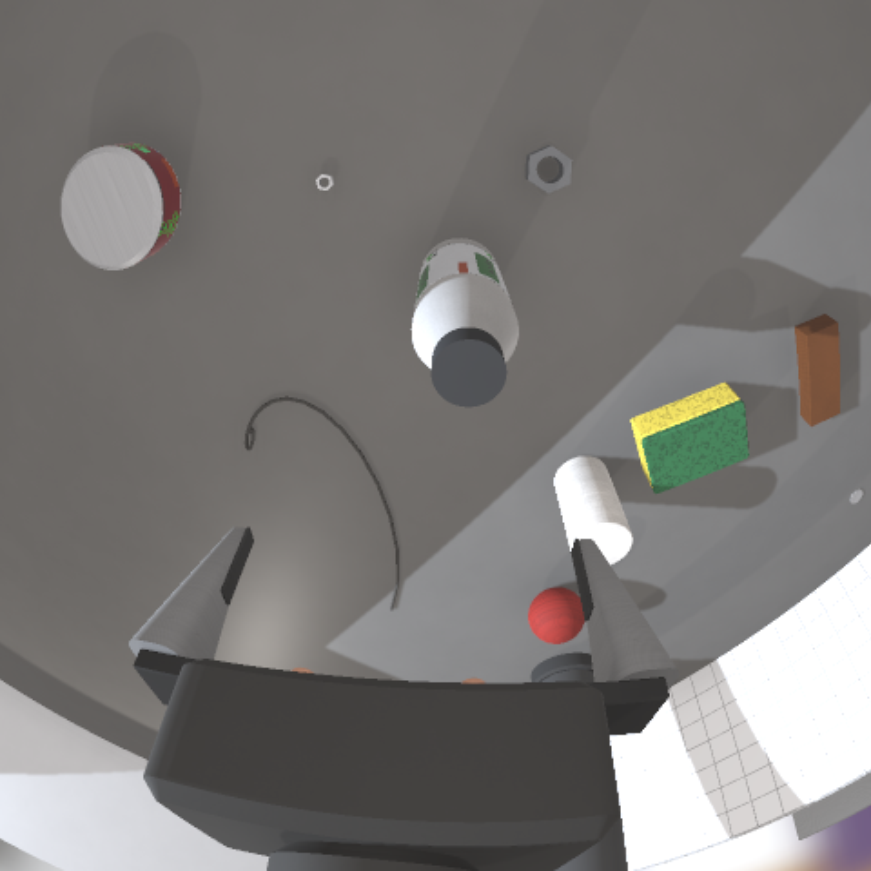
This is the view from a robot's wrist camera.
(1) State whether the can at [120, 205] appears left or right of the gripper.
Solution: left
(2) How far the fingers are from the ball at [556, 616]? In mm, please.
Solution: around 342 mm
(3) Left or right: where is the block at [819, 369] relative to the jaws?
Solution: right
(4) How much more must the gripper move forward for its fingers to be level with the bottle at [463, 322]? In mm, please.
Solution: around 94 mm
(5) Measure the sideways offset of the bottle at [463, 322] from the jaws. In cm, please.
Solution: right by 1.6 cm
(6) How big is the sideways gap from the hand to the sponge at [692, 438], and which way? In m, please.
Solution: right by 0.193 m
